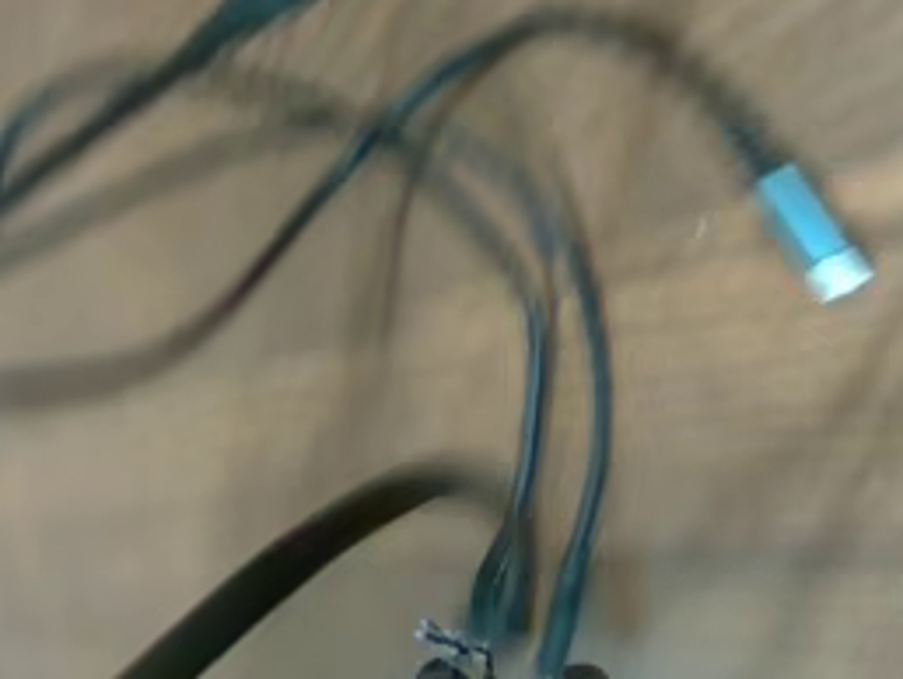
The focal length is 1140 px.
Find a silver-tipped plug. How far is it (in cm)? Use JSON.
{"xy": [827, 260], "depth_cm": 23.0}
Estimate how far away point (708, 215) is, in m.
0.250
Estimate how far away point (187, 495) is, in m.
0.475
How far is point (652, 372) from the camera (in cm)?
27.1
